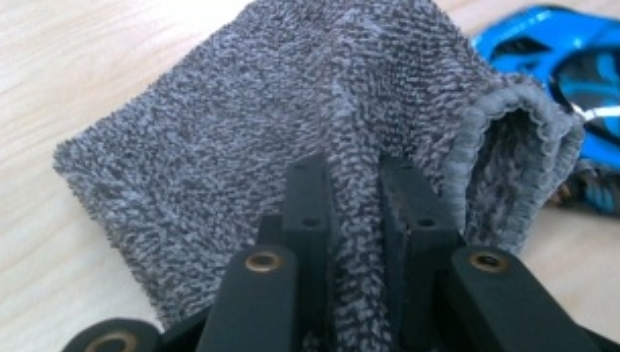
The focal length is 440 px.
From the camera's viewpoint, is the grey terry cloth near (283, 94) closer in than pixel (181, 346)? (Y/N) N
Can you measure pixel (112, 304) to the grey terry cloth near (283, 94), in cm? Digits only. 8.0
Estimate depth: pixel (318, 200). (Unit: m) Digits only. 0.080
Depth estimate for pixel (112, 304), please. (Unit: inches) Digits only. 5.1
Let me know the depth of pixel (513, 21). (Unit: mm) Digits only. 151
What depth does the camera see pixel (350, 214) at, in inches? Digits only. 3.4
